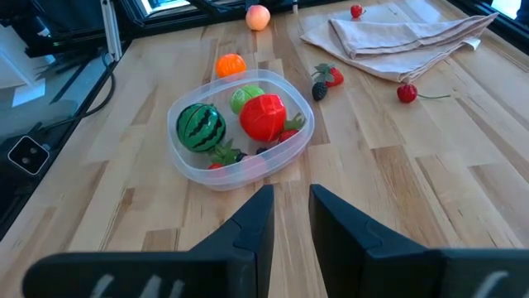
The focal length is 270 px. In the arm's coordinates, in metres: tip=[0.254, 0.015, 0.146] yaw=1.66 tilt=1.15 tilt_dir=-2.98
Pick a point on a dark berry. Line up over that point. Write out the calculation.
Dark berry: at (318, 88)
Going straight down, the gripper lands: below the picture
Error right in the picture ≈ 0.038 m
Error up in the picture ≈ 0.272 m
Picture right, in the arm's axes = (cos(yaw), sin(yaw)) = (cos(1.66), sin(1.66)) = (-0.089, 0.996)
Picture up, in the arm's axes = (-sin(yaw), cos(yaw)) = (-0.996, -0.089)
Move = error right × picture right + error up × picture up = 0.038 × (-0.089, 0.996) + 0.272 × (-0.996, -0.089) = (-0.274, 0.014) m
New position = tip + move = (0.254, 0.015) + (-0.274, 0.014) = (-0.020, 0.029) m
Length of the move = √((-0.274)² + 0.014²) = 0.274 m
Lined up before the move (within 0.02 m)? 0.274 ≥ 0.02, so no
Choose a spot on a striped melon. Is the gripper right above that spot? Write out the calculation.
Striped melon: at (201, 124)
Going straight down, the gripper lands: below the picture
Error right in the picture ≈ -0.104 m
Error up in the picture ≈ 0.171 m
Picture right, in the arm's axes = (cos(yaw), sin(yaw)) = (cos(1.66), sin(1.66)) = (-0.089, 0.996)
Picture up, in the arm's axes = (-sin(yaw), cos(yaw)) = (-0.996, -0.089)
Move = error right × picture right + error up × picture up = -0.104 × (-0.089, 0.996) + 0.171 × (-0.996, -0.089) = (-0.161, -0.119) m
New position = tip + move = (0.254, 0.015) + (-0.161, -0.119) = (0.093, -0.104) m
Length of the move = √((-0.161)² + (-0.119)²) = 0.200 m
Lined up (within 0.02 m)? 0.200 ≥ 0.02, so no
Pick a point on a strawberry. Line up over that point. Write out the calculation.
Strawberry: at (329, 75)
Going straight down, the gripper lands: below the picture
Error right in the picture ≈ 0.056 m
Error up in the picture ≈ 0.292 m
Picture right, in the arm's axes = (cos(yaw), sin(yaw)) = (cos(1.66), sin(1.66)) = (-0.089, 0.996)
Picture up, in the arm's axes = (-sin(yaw), cos(yaw)) = (-0.996, -0.089)
Move = error right × picture right + error up × picture up = 0.056 × (-0.089, 0.996) + 0.292 × (-0.996, -0.089) = (-0.296, 0.030) m
New position = tip + move = (0.254, 0.015) + (-0.296, 0.030) = (-0.042, 0.045) m
Length of the move = √((-0.296)² + 0.030²) = 0.298 m
Lined up before the move (within 0.02 m)? 0.298 ≥ 0.02, so no
